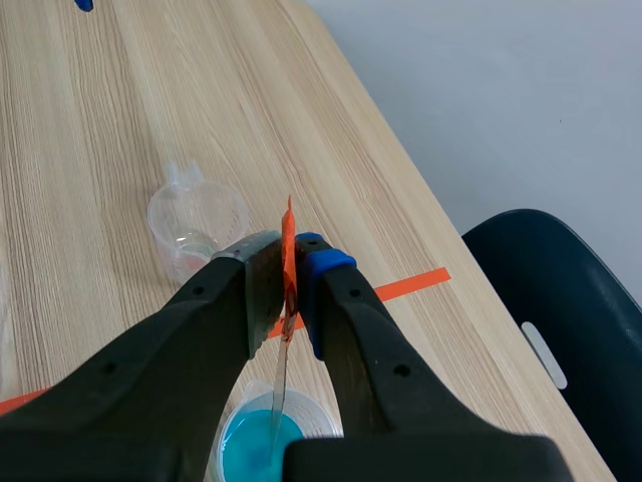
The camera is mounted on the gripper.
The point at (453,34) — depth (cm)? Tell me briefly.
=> Maybe 82.4 cm.
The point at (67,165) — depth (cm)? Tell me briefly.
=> Maybe 45.7 cm.
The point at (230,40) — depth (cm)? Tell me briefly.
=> Maybe 68.2 cm.
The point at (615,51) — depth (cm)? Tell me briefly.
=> Maybe 76.1 cm.
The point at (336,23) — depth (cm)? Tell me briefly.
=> Maybe 85.6 cm.
